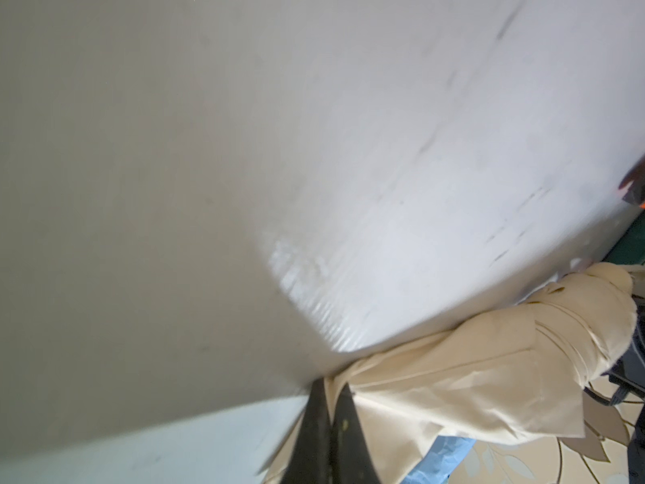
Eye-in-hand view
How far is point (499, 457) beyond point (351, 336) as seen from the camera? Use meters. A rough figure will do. About 0.68 metres
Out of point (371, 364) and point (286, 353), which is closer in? Point (286, 353)
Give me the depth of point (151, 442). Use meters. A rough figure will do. About 0.07 metres
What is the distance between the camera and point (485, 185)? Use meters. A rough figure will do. About 0.07 metres
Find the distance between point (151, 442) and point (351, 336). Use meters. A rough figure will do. About 0.06 metres
